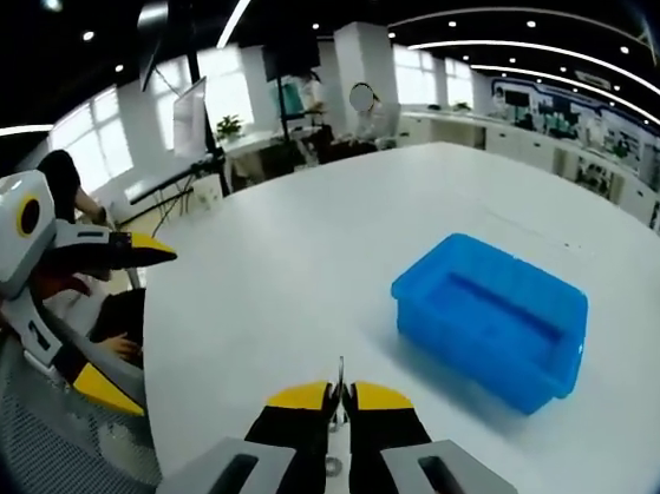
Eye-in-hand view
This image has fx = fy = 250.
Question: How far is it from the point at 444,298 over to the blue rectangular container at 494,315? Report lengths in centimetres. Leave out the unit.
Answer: 5.7

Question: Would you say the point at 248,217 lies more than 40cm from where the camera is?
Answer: yes

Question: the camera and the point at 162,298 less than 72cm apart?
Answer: yes

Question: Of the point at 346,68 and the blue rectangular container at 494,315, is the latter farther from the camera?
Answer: no

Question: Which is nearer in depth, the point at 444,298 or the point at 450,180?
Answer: point at 444,298

